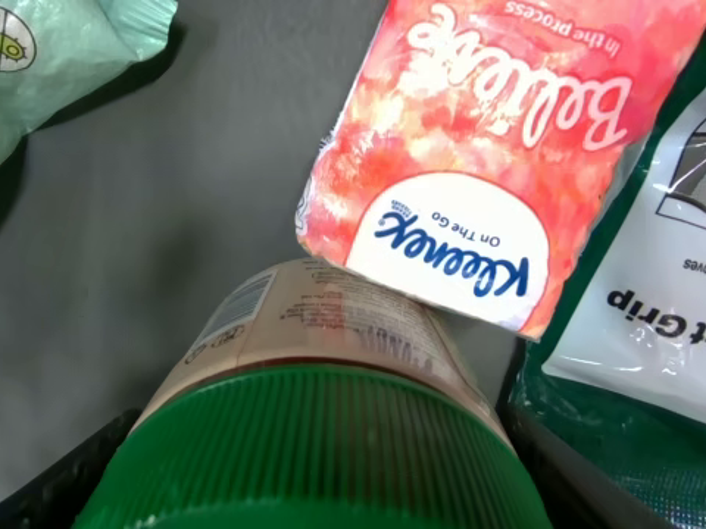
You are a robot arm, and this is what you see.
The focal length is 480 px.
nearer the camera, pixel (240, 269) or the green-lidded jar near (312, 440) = green-lidded jar near (312, 440)
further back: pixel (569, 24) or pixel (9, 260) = pixel (9, 260)
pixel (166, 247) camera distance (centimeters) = 11.9
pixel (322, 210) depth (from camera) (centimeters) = 9.1
